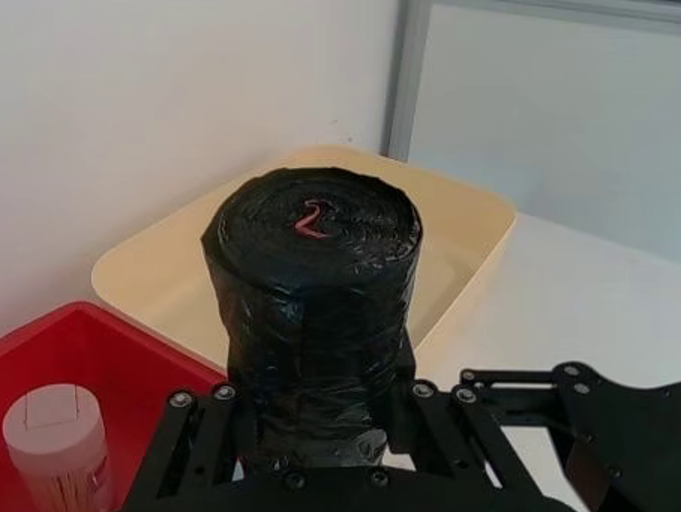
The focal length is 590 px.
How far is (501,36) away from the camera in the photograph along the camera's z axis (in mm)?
807

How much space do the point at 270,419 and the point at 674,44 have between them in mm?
767

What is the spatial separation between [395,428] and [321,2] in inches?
24.57

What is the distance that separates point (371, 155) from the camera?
66.8cm

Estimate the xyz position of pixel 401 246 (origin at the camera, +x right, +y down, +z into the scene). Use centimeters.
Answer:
(1.3, -0.2, 12.6)

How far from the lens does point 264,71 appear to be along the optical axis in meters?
0.631

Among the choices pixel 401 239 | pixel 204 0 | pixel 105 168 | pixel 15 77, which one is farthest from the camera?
pixel 204 0

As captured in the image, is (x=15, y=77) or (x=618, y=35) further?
(x=618, y=35)

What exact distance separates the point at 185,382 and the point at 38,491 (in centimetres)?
10.4

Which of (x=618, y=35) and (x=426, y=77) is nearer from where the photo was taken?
(x=618, y=35)

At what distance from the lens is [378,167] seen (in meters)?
0.668

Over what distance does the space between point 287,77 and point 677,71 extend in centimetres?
46.8

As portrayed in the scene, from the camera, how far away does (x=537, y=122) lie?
0.832 metres

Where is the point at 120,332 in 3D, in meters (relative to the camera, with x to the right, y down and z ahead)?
(-0.149, 0.052, 0.392)

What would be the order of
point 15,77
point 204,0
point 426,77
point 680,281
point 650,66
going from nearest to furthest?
point 15,77
point 204,0
point 680,281
point 650,66
point 426,77

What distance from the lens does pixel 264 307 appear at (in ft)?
0.398

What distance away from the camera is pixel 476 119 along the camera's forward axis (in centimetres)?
86.8

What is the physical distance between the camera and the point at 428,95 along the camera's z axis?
34.77 inches

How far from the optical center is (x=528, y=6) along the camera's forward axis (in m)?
0.782

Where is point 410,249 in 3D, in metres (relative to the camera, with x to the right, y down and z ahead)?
(0.014, -0.001, 0.125)

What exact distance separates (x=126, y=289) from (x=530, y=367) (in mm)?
345

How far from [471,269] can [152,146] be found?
34.4 centimetres

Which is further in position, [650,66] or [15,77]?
[650,66]
